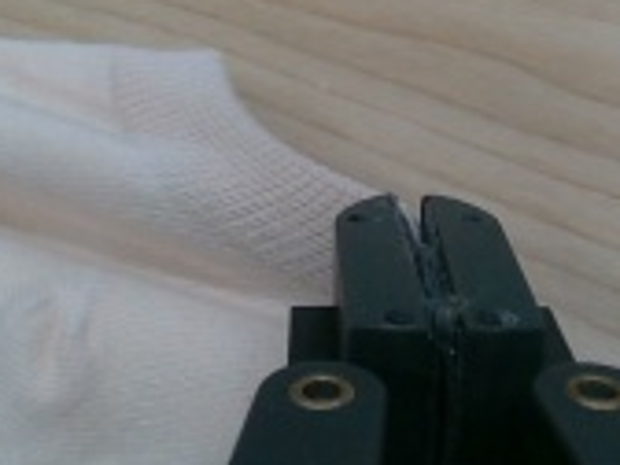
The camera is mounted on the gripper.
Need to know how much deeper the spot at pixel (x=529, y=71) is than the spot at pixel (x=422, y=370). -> 0.072 metres
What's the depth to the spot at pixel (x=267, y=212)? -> 0.111 metres
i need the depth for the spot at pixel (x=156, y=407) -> 0.102 metres
